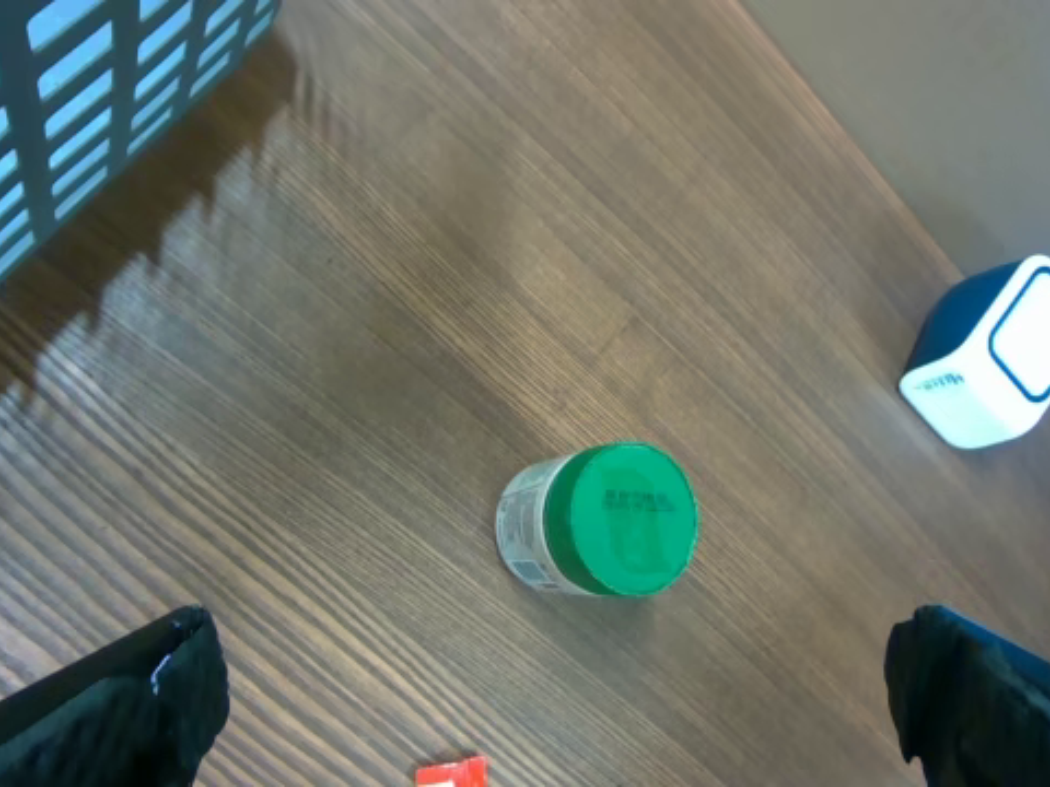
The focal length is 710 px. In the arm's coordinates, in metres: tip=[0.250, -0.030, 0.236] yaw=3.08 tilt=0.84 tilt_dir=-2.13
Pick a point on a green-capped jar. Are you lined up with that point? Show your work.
Green-capped jar: pixel (598, 506)
Where the gripper would land if it went straight down: (291, 597)
Error right in the picture ≈ 0.106 m
Error up in the picture ≈ 0.039 m
Picture right, in the arm's axes = (cos(yaw), sin(yaw)) = (cos(3.08), sin(3.08)) = (-0.998, 0.062)
Picture up, in the arm's axes = (-sin(yaw), cos(yaw)) = (-0.062, -0.998)
Move = error right * picture right + error up * picture up = 0.106 * (-0.998, 0.062) + 0.039 * (-0.062, -0.998) = (-0.108, -0.032) m
New position = tip + move = (0.250, -0.030) + (-0.108, -0.032) = (0.142, -0.062) m
Length of the move = sqrt((-0.108)^2 + (-0.032)^2) = 0.113 m
Lined up (within 0.02 m)? 0.113 >= 0.02, so no
